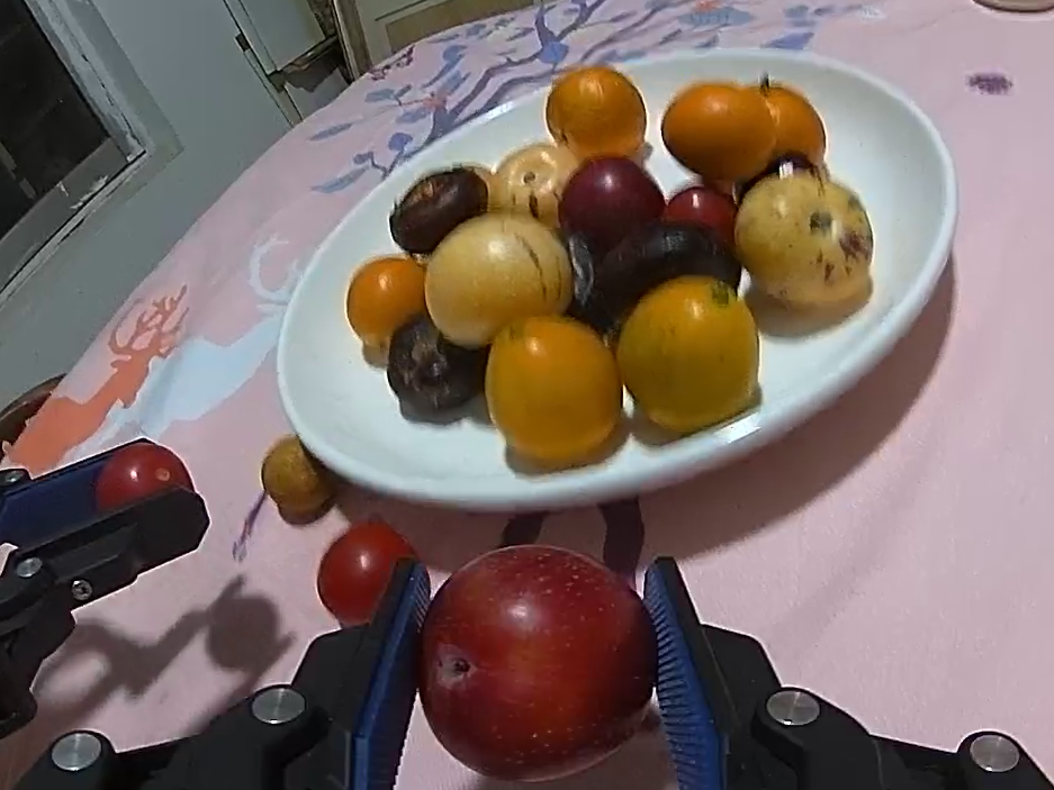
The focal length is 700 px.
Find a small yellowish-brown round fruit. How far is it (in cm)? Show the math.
Pixel: (295, 477)
Endpoints: (267, 453), (324, 514)
Size in the image = √((324 - 267)² + (514 - 453)²) = 83 px
Actual size ≈ 2.9 cm
Depth = focal length · actual size / size in the image = 700 · 2.9 / 83 = 24.5 cm
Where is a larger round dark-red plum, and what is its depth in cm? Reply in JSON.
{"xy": [537, 662], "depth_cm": 9.5}
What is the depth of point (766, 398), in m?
0.183
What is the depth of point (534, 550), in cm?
11.3
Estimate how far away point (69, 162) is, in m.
1.171
